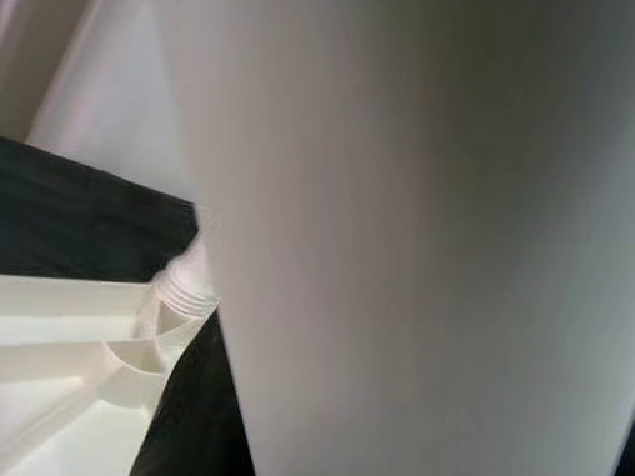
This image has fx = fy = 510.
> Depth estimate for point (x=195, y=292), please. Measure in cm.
38.2
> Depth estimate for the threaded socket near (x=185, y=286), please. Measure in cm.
37.8
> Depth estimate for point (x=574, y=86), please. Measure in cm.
4.1
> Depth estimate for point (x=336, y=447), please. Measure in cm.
6.3
